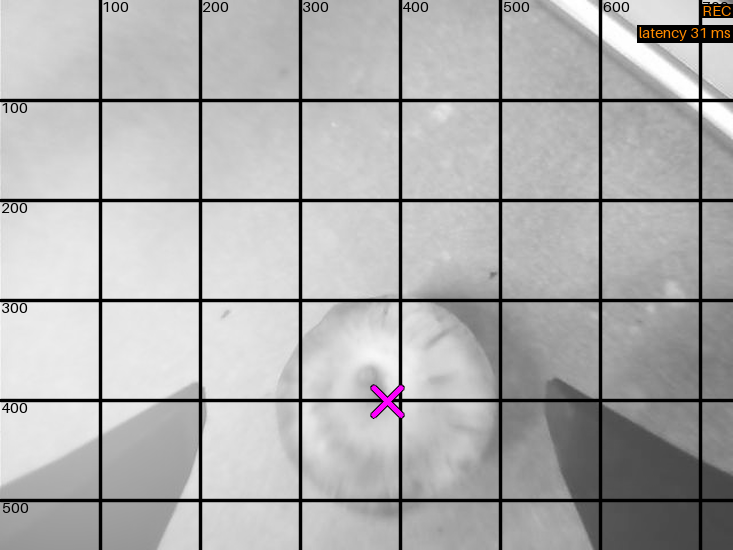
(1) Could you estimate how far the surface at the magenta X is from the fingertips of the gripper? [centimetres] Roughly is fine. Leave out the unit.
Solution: 3
